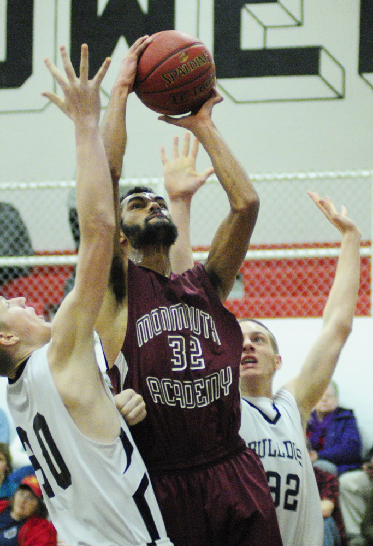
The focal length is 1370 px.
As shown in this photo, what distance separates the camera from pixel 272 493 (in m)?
6.25

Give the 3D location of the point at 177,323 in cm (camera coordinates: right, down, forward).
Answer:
(-3, 20, 531)

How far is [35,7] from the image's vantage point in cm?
2031

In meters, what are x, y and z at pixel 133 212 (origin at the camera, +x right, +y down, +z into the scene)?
(-0.23, -0.26, 5.89)

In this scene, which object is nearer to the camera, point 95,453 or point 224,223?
point 95,453

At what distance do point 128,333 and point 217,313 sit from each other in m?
0.51

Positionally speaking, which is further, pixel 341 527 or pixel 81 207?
pixel 341 527

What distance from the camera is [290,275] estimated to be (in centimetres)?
1476

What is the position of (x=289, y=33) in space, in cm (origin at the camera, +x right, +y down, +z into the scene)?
(143, -332, 1897)

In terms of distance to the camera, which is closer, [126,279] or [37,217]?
[126,279]

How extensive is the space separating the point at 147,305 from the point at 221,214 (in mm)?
11484

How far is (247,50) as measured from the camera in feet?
63.1

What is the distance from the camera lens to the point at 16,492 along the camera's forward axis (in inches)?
370

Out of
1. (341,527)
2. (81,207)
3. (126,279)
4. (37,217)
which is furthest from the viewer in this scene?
(37,217)

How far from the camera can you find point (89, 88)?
4.63m

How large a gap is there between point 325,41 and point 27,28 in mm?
4499

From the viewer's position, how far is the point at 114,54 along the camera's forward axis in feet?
65.0

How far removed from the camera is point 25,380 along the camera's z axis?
4.91m

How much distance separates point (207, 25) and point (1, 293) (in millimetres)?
6466

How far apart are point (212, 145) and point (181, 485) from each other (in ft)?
4.68

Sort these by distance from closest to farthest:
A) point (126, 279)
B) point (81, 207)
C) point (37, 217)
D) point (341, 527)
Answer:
1. point (81, 207)
2. point (126, 279)
3. point (341, 527)
4. point (37, 217)

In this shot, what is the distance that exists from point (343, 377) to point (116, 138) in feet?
21.6

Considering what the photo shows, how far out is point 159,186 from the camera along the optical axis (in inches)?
504
